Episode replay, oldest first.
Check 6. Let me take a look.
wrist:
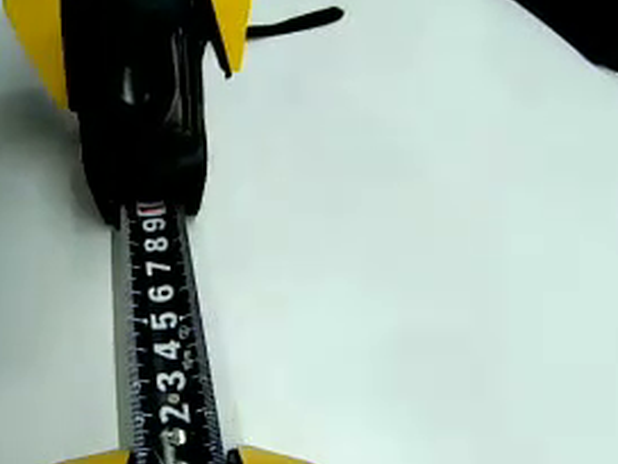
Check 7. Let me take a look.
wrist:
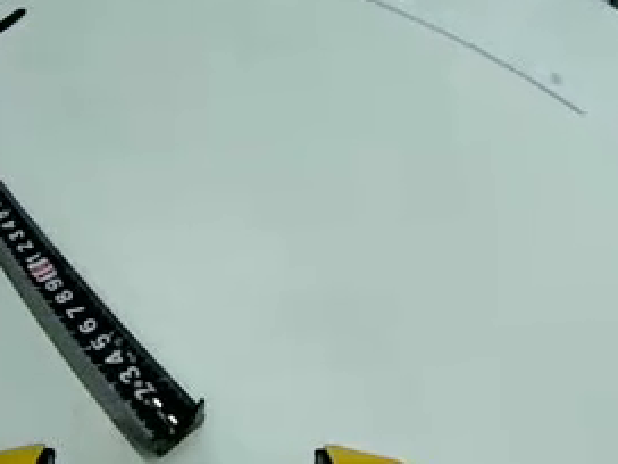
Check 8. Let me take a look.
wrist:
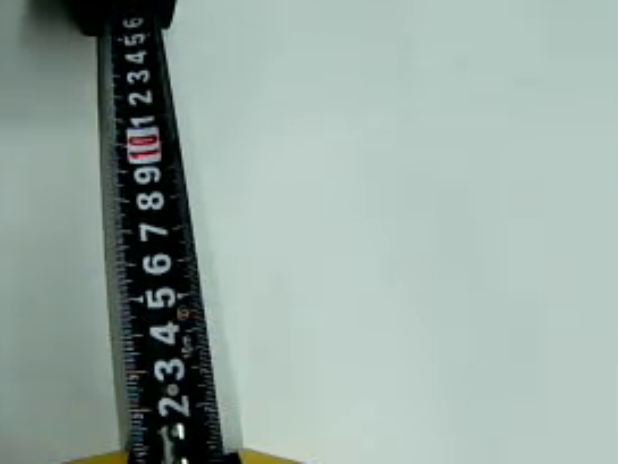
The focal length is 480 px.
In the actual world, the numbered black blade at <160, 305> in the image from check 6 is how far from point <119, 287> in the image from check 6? approximately 2.5 cm
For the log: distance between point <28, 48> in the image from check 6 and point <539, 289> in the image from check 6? approximately 21.6 cm
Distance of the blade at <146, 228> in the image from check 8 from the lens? approximately 13.2 cm
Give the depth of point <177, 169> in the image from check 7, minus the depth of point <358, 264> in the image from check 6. 8.7 cm
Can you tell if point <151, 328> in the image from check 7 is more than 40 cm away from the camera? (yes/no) no
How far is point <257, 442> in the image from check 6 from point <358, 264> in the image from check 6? approximately 7.4 cm
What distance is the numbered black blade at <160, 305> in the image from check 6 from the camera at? approximately 14.1 cm
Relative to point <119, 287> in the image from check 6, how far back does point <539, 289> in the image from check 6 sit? approximately 2.6 cm
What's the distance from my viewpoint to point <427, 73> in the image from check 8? approximately 18.9 cm
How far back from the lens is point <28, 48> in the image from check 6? approximately 13.9 cm
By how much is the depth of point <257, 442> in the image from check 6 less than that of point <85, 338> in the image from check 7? 5.0 cm
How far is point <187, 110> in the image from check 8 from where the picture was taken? approximately 16.4 cm
